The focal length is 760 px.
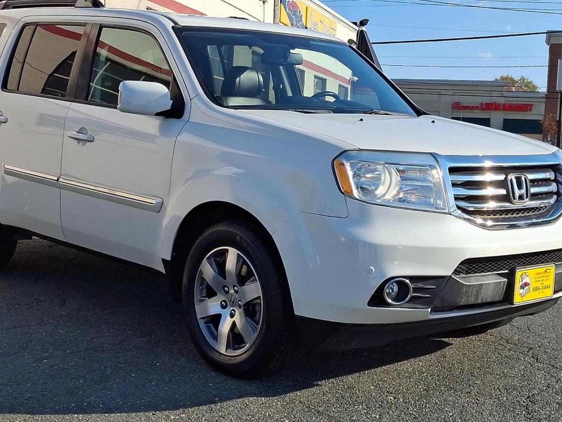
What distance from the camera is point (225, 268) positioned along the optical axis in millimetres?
3863

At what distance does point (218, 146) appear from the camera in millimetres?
3910

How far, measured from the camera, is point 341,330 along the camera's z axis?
11.3 ft

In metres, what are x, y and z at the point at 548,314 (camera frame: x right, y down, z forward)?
(1.90, 0.73, 5.48)

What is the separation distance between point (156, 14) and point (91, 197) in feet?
3.91

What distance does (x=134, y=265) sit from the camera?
447cm

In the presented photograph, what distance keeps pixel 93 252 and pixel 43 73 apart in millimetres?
1321

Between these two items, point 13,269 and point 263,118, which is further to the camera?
point 13,269

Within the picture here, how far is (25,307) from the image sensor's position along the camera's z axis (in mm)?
5037

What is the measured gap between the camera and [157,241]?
4.21 m

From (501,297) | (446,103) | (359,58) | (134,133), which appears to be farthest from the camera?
(446,103)

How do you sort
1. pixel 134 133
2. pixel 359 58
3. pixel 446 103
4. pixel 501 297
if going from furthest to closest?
pixel 446 103 > pixel 359 58 > pixel 134 133 > pixel 501 297

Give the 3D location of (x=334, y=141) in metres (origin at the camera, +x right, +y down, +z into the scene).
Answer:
(0.24, -0.32, 3.51)

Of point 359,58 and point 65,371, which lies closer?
point 65,371

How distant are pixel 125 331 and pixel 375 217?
6.41 ft

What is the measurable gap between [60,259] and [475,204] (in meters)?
4.12

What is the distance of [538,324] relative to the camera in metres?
5.13

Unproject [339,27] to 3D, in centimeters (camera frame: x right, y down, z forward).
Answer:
(230, -717, 2985)

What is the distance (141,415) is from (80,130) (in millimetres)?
1981

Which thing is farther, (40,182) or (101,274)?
(101,274)

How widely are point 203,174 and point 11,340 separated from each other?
1524 millimetres

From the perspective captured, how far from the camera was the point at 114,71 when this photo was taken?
4685mm

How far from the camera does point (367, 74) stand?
5.35 meters
